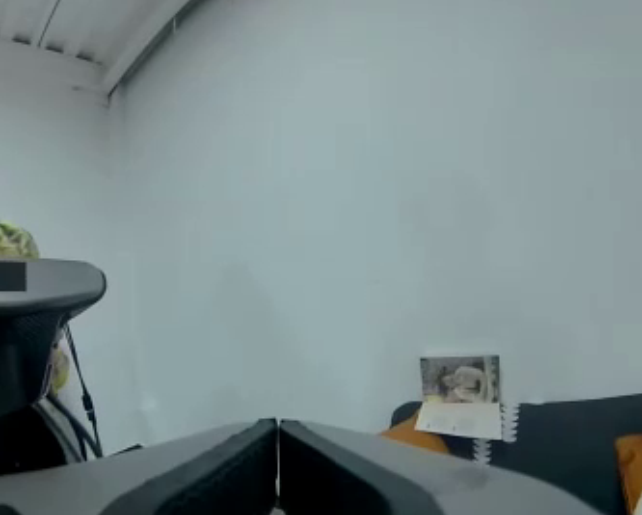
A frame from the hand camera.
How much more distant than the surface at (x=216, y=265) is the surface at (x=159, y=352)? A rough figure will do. 0.2 m
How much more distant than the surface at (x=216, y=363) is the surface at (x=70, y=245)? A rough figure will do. 0.2 m
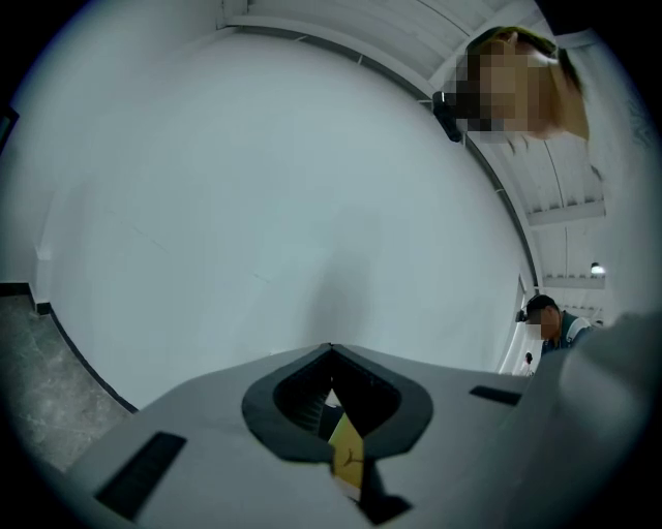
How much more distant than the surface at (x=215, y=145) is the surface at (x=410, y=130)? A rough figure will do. 0.3 m
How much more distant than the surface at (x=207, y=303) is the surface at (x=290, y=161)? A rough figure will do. 0.1 m
